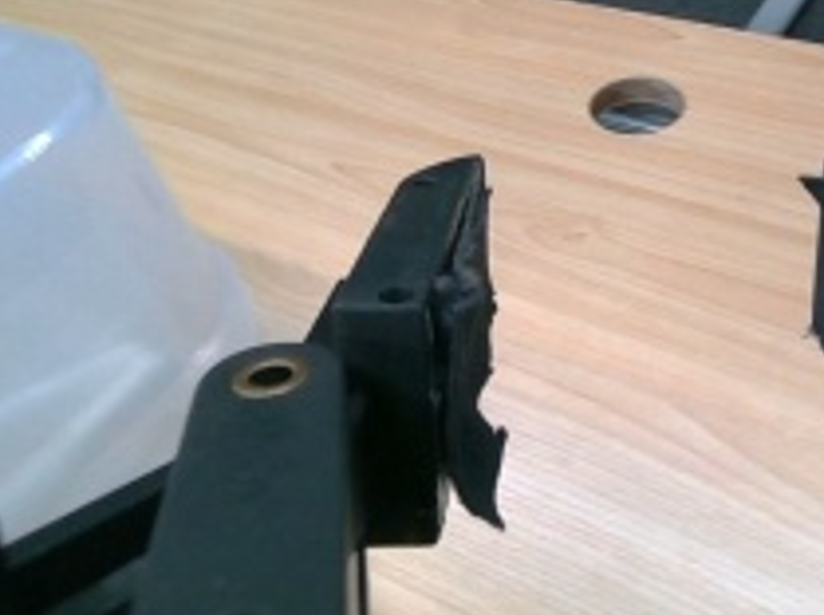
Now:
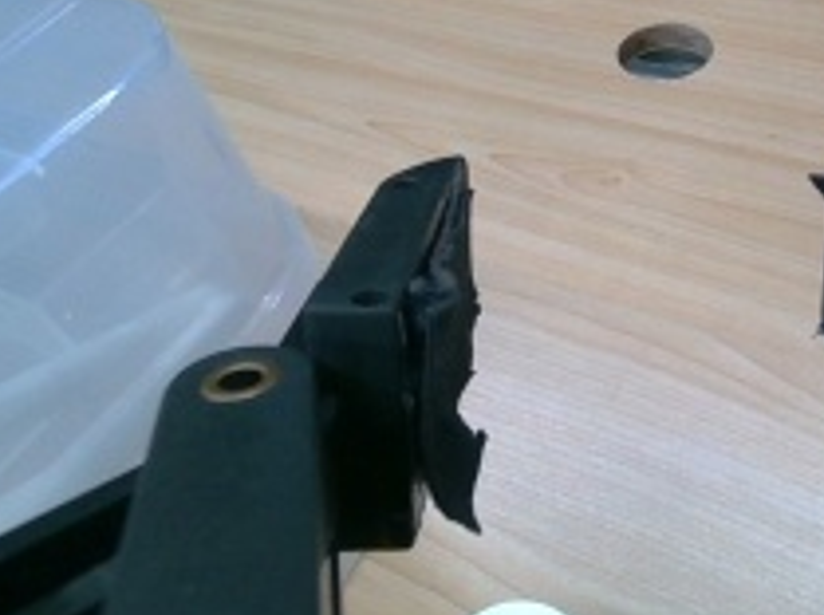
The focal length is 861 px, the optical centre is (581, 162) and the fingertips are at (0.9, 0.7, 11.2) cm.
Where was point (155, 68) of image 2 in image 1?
[88, 116]
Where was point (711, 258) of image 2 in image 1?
[672, 321]
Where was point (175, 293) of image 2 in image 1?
[96, 351]
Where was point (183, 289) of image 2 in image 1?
[106, 347]
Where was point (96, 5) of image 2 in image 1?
[32, 48]
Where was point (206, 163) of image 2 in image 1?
[139, 214]
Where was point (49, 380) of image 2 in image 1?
out of view
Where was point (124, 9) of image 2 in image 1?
[60, 53]
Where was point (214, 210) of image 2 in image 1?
[145, 265]
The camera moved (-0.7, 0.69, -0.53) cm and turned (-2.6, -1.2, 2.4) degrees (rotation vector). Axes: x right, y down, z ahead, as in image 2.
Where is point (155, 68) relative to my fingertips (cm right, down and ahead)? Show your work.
Match in image 1: (88, 116)
Lens distortion: small
Without the rotation = (88, 116) rotated by (2.6, 1.2, -2.4) degrees = (108, 98)
Parallax in x = 108 - 155 = -47 px
Pixels from centre = 108 - 581 = -473 px
Depth = (focal length * move right - pixels from centre * move ahead) / parallax = (861 * (-0.7) - (-473) * (-0.53)) / (-47) = (-602.7 - 250.69) / (-47) = -853.39 / (-47) = 18.2 cm
Right of the camera = (x - centre x) * depth / focal length = (155 - 581) * 18.2 / 861 = -9.0 cm
Down from the camera = (y - centre y) * depth / focal length = (68 - 162) * 18.2 / 861 = -2.0 cm
Offset = (right, down, depth) - fingertips = (-9.0, -2.0, 18.2) - (0.9, 0.7, 11.2) = (-9.9, -2.7, 7.0) cm
Between the fingers? no
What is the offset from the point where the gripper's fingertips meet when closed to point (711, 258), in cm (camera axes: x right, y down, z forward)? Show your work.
Match in image 1: (672, 321)
Lens distortion: small
Without the rotation = (672, 321) rotated by (2.6, 1.2, -2.4) degrees = (695, 277)
Parallax in y = 277 - 258 = 19 px
Pixels from centre = 277 - 162 = 115 px
Depth = (focal length * move down - pixels from centre * move ahead) / parallax = (861 * 0.69 - 115 * (-0.53)) / 19 = (594.09 - (-60.95)) / 19 = 655.04 / 19 = 34.5 cm
Right of the camera = (x - centre x) * depth / focal length = (711 - 581) * 34.5 / 861 = 5.2 cm
Down from the camera = (y - centre y) * depth / focal length = (258 - 162) * 34.5 / 861 = 3.8 cm
Offset = (right, down, depth) - fingertips = (5.2, 3.8, 34.5) - (0.9, 0.7, 11.2) = (4.3, 3.1, 23.3) cm
Between the fingers? no
